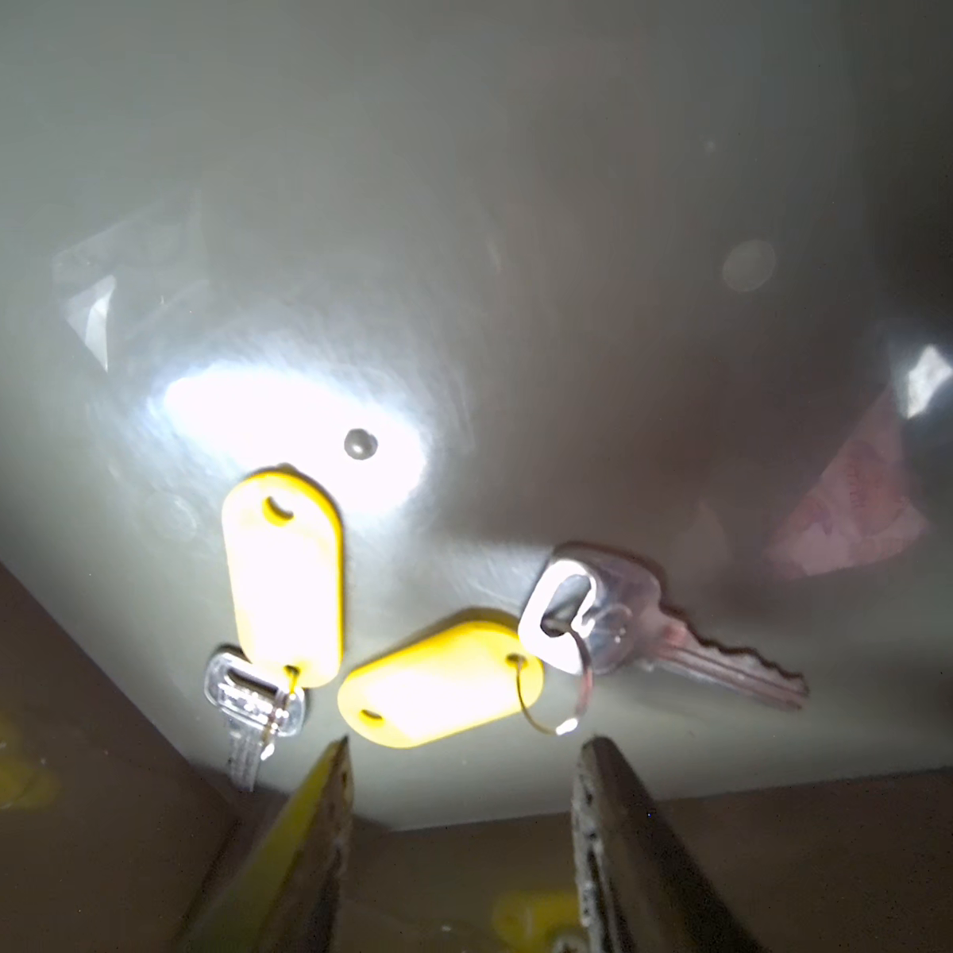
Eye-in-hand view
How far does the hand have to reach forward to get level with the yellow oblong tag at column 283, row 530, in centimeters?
approx. 2.0 cm
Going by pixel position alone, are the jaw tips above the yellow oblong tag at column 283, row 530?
no
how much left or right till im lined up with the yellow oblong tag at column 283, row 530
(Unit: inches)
1.4 in to the left
